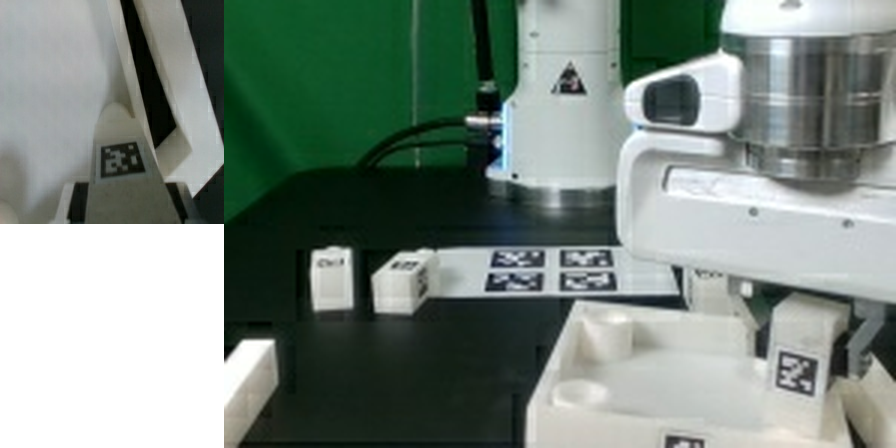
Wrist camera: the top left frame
### What's the range from the camera to the leg @ (195, 115)? No need to be exact.
Its depth is about 11 cm.

### depth from camera for the spot at pixel (161, 154)
No need to be exact.
I'd estimate 12 cm.

### Between the leg @ (195, 115) and the spot at pixel (165, 155), how far is it? No need to be exact.
That's roughly 3 cm.

### What's the depth of the spot at pixel (166, 82) in this frame? No need to be exact.
Estimated at 11 cm.

### Where along the depth axis is the spot at pixel (165, 155), counting from the camera? No need to be exact.
About 12 cm.

